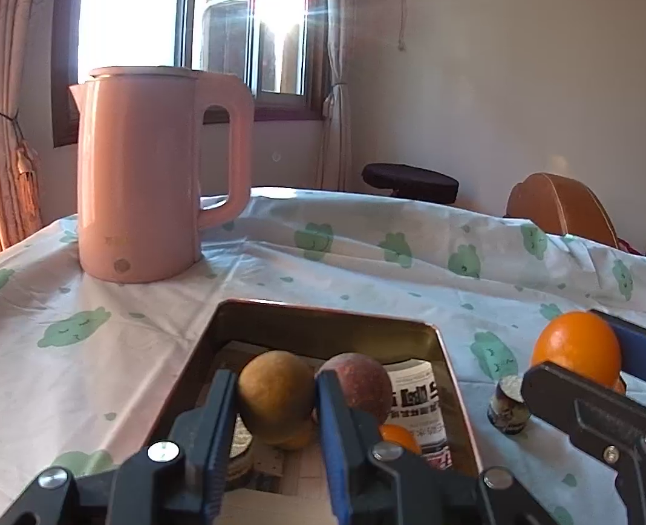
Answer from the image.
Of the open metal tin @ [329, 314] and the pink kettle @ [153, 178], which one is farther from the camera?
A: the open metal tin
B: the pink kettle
B
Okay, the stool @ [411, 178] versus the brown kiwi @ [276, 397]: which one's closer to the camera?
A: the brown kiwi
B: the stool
A
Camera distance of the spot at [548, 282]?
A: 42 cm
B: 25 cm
A
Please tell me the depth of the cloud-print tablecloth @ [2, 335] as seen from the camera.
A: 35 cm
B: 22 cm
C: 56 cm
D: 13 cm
B
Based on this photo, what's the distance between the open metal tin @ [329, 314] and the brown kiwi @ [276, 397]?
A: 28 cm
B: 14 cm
B
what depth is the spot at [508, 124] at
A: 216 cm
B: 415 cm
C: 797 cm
A
